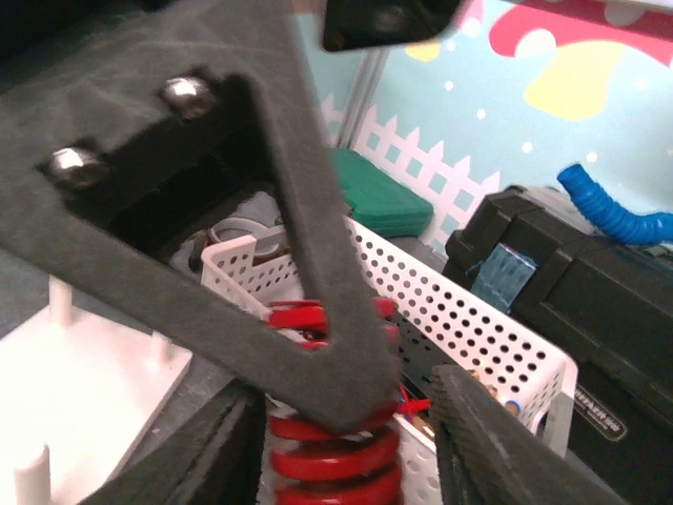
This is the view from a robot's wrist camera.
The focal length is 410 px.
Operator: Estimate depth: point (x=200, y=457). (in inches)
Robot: 2.4in
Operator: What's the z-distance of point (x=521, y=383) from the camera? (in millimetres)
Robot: 403mm
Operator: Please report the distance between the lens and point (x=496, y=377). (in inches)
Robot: 16.3in
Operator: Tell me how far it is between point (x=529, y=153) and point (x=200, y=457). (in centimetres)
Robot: 63.8cm
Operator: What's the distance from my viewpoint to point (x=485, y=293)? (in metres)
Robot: 0.427m
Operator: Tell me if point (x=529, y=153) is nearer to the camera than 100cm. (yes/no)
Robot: Yes
